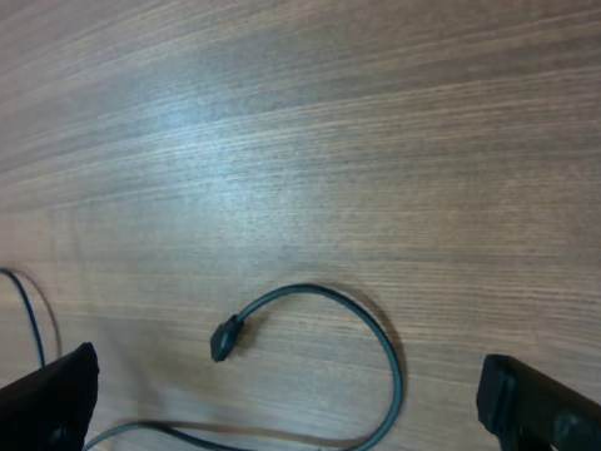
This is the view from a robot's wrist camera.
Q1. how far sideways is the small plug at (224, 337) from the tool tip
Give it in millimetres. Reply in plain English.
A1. Should be 52mm to the left.

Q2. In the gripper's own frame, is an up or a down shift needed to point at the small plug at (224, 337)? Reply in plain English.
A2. You'd move down.

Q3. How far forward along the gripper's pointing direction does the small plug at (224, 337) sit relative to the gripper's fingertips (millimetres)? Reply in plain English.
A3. Roughly 164mm.

